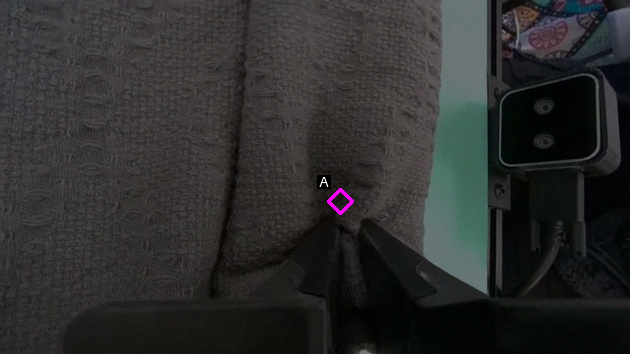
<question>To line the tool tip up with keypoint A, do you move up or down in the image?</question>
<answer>up</answer>
